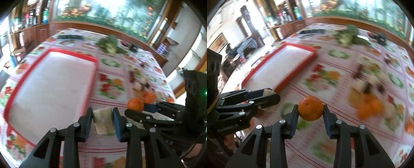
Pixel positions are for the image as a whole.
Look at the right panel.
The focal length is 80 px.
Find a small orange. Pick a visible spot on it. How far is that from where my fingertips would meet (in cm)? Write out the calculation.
Where the fingertips would meet: pixel (310, 108), depth ≈ 12.9 cm
Small orange: pixel (310, 108), depth ≈ 9.7 cm
Ahead = object depth − fingertip depth = 9.7 − 12.9 = -3.2 cm
Right of the fingertips ≈ 0.0 cm
Down from the fingertips ≈ -0.9 cm
Distance = √(ahead² + right² + down²) = √((-3.2)² + 0.0² + (-0.9)²) = 3.3 cm
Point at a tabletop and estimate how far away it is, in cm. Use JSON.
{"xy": [336, 62], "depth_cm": 23.7}
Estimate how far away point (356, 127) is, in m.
0.067
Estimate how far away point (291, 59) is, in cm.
29.3
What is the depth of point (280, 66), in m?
0.285
